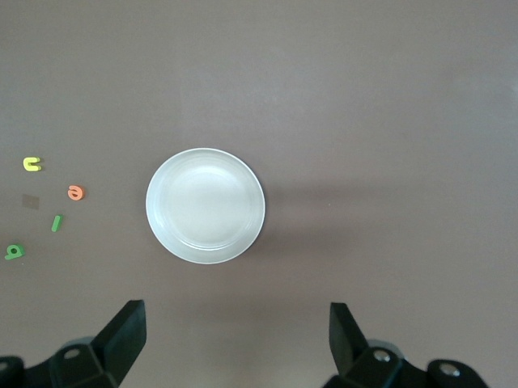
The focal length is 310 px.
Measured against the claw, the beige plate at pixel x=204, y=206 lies left.
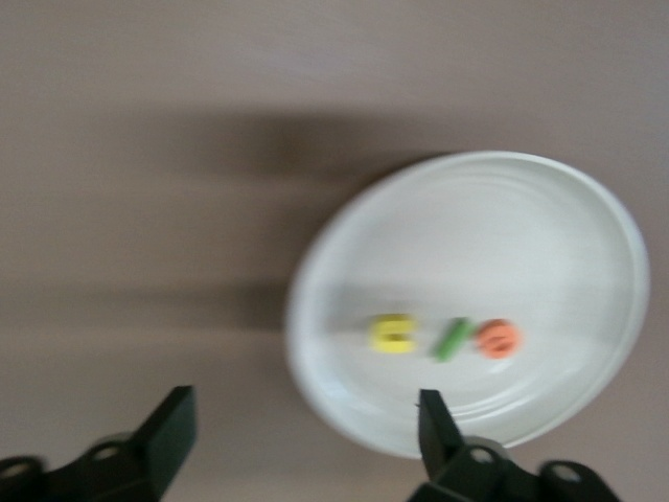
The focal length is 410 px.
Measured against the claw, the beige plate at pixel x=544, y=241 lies right.
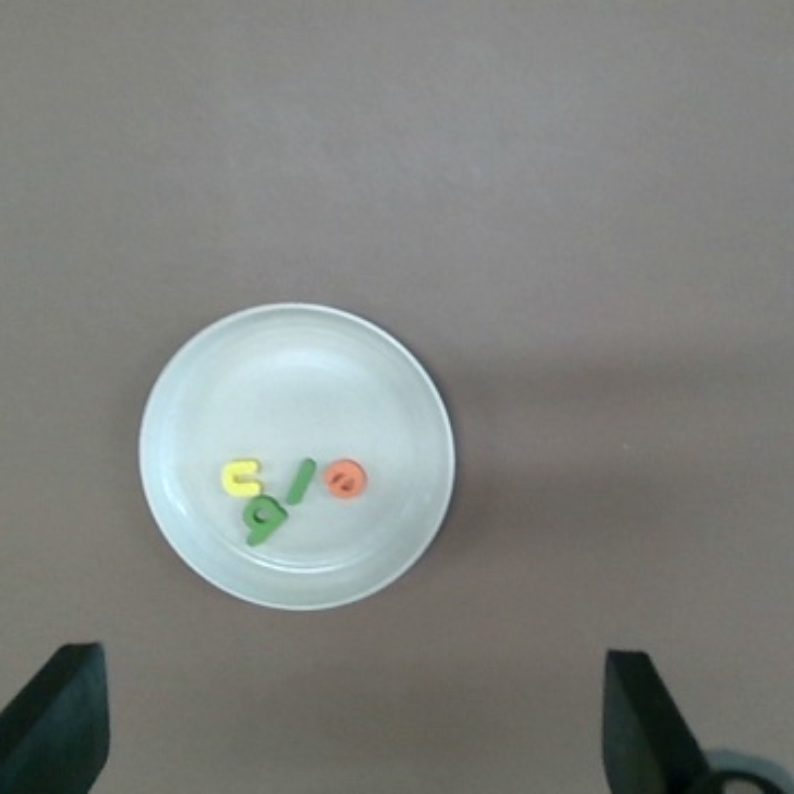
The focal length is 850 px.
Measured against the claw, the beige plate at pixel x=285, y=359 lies left.
